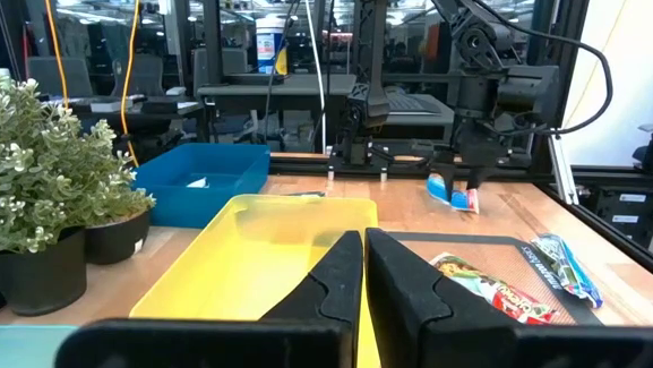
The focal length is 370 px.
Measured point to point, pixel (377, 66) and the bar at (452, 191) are 0.269 m apart.
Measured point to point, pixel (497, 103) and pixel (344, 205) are 0.266 m apart.
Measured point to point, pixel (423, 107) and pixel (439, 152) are 0.651 m apart.
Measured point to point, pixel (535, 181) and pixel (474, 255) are 0.362 m apart.
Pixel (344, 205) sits 0.479 m from the camera.
